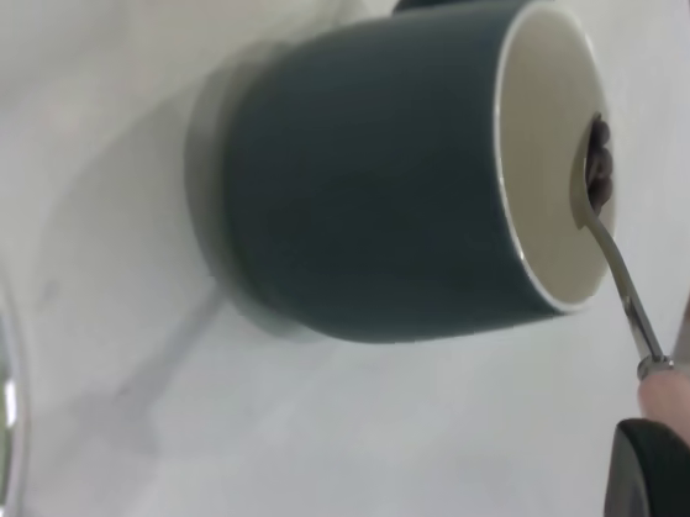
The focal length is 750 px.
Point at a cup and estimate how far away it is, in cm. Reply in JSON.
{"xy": [399, 153], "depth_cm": 17.5}
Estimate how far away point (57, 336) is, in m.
0.177
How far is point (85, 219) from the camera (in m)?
0.184
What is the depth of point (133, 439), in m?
0.192
